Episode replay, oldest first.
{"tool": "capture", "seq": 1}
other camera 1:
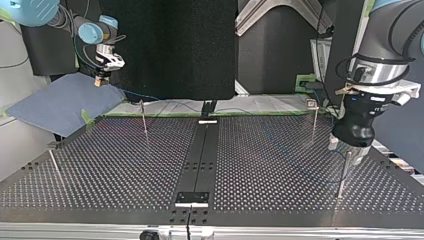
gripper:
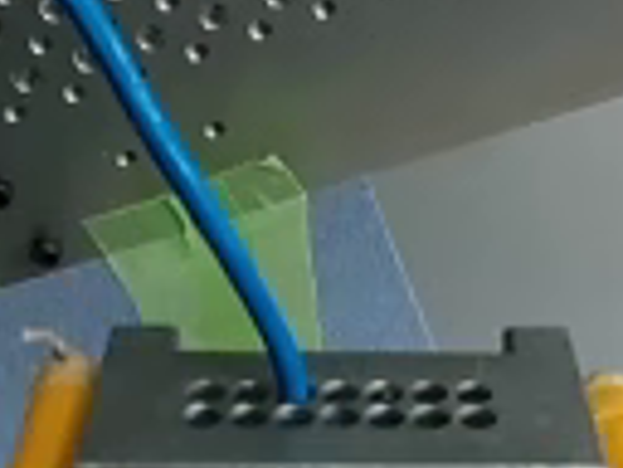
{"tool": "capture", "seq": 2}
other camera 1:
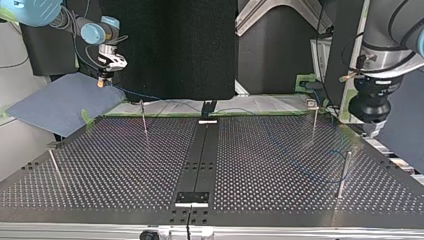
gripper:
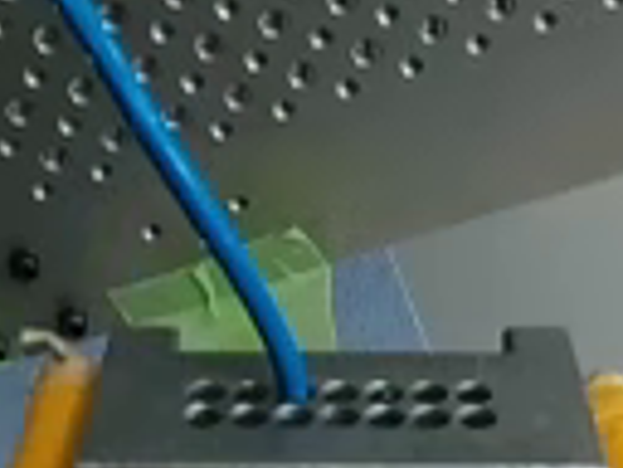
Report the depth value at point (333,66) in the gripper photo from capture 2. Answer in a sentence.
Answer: The estimated depth of point (333,66) in the gripper photo from capture 2 from the camera is 419 mm.
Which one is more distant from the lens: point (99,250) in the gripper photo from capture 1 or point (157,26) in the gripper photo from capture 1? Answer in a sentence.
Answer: Between point (157,26) in the gripper photo from capture 1 and point (99,250) in the gripper photo from capture 1, the one that lies farther from the camera is point (99,250) in the gripper photo from capture 1.
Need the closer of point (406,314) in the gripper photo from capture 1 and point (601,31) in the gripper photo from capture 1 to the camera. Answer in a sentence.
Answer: Of point (406,314) in the gripper photo from capture 1 and point (601,31) in the gripper photo from capture 1, the shallower in depth is point (601,31) in the gripper photo from capture 1.
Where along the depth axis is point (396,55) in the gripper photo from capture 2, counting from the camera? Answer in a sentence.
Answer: Along the camera's viewing axis, point (396,55) in the gripper photo from capture 2 is 418 mm out.
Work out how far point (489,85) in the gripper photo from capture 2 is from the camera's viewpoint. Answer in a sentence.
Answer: From the lens, point (489,85) in the gripper photo from capture 2 is about 427 mm away.
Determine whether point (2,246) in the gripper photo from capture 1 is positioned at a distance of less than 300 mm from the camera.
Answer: No
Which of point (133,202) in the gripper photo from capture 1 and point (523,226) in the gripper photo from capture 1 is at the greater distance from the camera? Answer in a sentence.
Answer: Out of point (133,202) in the gripper photo from capture 1 and point (523,226) in the gripper photo from capture 1, the one further from the camera is point (523,226) in the gripper photo from capture 1.
